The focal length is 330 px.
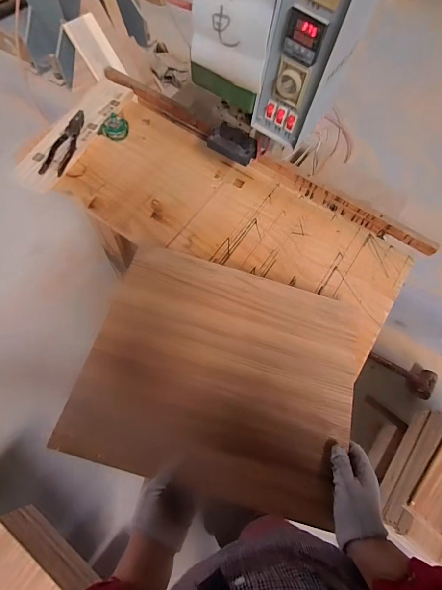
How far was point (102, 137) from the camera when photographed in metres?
0.764

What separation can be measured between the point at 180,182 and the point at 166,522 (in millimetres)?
635

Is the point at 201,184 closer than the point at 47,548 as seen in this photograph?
Yes

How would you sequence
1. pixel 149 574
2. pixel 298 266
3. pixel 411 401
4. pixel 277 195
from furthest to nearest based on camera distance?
pixel 411 401 → pixel 277 195 → pixel 298 266 → pixel 149 574

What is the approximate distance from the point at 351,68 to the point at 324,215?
3.984 ft

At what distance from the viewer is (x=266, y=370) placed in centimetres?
52.2

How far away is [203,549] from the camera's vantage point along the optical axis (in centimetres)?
100.5

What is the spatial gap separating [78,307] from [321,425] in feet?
4.568

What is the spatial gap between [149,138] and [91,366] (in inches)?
22.66

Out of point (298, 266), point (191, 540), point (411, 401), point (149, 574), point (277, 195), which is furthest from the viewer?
point (411, 401)

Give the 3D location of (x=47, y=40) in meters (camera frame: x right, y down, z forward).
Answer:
(-0.741, -1.086, 1.391)

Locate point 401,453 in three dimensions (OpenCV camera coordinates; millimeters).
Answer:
(609, 536, 1101)

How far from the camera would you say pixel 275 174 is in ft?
2.499

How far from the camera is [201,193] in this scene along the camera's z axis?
0.732 m

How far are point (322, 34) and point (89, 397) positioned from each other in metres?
0.554

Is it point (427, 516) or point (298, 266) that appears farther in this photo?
point (427, 516)

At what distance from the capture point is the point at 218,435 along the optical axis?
486 mm

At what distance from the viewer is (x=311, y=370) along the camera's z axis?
0.527 metres

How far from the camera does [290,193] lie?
743 mm

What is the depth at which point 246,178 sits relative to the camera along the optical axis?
29.59 inches

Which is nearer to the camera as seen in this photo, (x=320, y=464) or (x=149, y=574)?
(x=149, y=574)

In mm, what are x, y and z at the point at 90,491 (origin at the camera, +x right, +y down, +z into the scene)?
(-472, 707, 1177)

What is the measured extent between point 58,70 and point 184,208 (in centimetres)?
125.6
